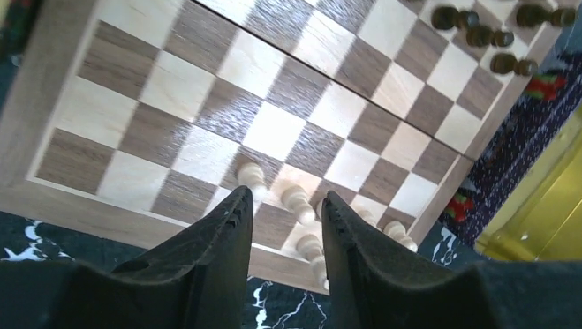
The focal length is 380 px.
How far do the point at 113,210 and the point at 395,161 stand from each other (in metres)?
0.18

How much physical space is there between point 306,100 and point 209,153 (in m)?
0.06

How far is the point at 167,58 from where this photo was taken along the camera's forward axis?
19.3cm

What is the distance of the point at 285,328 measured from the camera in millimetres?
335

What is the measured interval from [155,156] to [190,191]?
3.0 centimetres

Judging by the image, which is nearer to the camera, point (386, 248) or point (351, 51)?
point (386, 248)

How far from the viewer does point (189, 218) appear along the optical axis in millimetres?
235

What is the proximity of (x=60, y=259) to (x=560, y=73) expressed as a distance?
37.0 centimetres

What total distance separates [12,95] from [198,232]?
0.15m

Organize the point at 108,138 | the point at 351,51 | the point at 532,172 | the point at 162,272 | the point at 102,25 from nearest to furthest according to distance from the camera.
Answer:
the point at 162,272 < the point at 102,25 < the point at 108,138 < the point at 351,51 < the point at 532,172

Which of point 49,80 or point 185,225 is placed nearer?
point 49,80

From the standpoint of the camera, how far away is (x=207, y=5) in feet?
0.62

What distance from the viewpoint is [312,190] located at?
0.25 metres

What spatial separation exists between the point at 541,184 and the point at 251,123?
0.29 m

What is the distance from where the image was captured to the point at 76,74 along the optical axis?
18.3 centimetres

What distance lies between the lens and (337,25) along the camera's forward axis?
0.701ft

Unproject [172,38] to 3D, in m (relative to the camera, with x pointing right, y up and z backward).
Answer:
(-0.060, 0.064, -0.190)

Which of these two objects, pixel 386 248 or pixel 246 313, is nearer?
pixel 386 248

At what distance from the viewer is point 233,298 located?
0.10 m

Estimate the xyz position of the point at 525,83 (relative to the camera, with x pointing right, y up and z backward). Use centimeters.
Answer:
(17.1, 5.9, -27.5)

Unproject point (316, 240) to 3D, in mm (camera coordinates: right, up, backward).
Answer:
(18, -53, -271)

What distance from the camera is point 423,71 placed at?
0.24 meters

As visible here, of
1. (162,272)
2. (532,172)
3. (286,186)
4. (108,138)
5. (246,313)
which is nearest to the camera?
(162,272)
